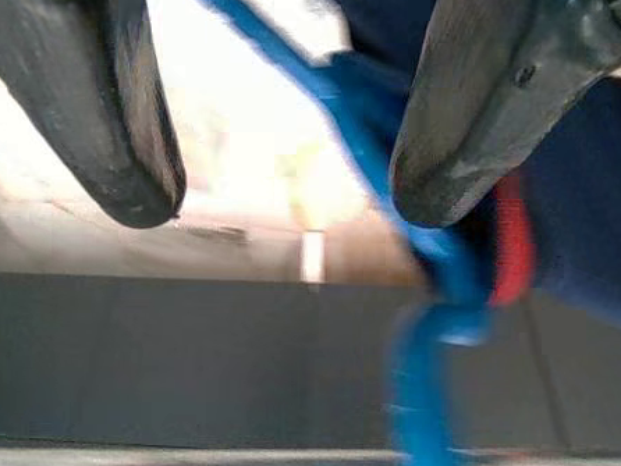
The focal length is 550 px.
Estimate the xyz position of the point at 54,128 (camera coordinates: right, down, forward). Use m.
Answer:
(-0.030, -0.013, 0.064)

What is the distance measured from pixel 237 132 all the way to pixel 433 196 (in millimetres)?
976

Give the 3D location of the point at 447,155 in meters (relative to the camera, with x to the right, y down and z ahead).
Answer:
(0.019, -0.011, 0.080)

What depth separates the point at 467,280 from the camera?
0.103m

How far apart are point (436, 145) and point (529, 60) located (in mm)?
22

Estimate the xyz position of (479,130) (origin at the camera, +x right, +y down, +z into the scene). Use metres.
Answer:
(0.021, -0.013, 0.071)

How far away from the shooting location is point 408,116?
0.098 metres

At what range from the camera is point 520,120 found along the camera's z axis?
0.224ft

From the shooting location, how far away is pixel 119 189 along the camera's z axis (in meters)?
0.076

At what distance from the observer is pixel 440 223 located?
0.102 m

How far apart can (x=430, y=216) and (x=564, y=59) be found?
42 millimetres

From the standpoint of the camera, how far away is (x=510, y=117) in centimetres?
6.8

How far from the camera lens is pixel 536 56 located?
2.48 inches

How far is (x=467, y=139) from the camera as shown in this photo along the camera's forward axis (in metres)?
0.074

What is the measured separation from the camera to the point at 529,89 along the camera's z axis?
0.065 m
